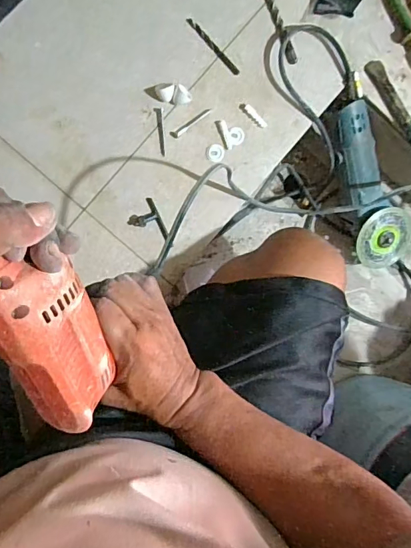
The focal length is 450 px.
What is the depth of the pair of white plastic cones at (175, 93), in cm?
63.6
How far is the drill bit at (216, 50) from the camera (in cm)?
65.5
